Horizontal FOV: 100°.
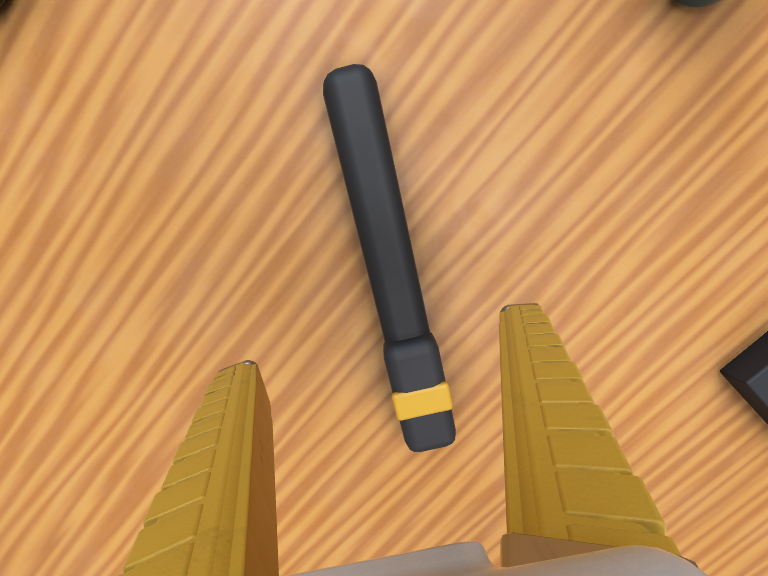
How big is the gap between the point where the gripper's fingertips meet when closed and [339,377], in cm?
11.2

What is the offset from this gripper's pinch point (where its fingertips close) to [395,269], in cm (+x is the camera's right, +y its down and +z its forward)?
(0.9, -4.8, 5.2)

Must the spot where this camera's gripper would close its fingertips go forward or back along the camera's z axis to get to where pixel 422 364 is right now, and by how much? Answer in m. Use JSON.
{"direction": "forward", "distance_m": 0.056}

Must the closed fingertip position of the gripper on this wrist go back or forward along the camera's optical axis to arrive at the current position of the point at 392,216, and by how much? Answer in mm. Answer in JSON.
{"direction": "forward", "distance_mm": 45}

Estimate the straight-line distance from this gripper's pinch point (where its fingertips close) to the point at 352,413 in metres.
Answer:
0.131

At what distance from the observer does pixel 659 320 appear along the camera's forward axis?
25.8cm

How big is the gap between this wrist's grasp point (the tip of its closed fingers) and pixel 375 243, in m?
0.081

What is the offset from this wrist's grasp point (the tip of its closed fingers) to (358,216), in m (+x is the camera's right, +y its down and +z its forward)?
(-0.016, -0.083, 0.047)

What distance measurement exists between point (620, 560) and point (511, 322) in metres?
0.103

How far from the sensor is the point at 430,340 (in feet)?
0.731

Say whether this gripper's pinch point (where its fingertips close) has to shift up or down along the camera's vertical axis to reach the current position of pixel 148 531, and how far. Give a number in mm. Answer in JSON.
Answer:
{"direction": "down", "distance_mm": 17}

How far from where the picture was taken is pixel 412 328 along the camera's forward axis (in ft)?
0.742

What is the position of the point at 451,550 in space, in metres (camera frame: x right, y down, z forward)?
(0.010, 0.038, 0.047)

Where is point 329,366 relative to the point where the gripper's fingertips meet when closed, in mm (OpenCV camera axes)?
(-43, 28, 97)

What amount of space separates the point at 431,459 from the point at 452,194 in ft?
0.739

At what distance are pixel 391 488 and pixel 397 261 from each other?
21.2 centimetres

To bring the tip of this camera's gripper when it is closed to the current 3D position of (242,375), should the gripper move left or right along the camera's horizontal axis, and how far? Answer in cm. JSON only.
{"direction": "left", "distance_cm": 6.2}

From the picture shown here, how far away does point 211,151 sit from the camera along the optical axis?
224 mm

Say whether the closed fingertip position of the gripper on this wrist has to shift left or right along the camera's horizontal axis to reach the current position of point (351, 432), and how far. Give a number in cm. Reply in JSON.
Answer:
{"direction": "left", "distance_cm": 2.7}

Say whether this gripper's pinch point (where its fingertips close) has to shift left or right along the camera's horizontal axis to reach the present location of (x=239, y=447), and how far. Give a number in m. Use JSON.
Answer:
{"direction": "left", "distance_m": 0.041}
